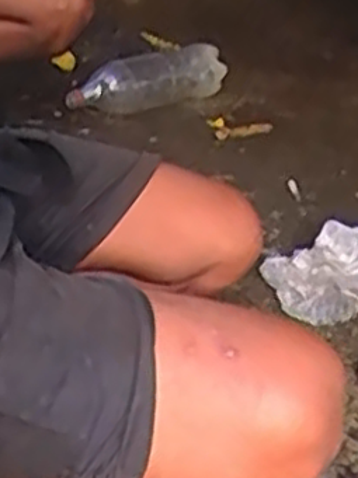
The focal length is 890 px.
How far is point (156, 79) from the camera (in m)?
1.471
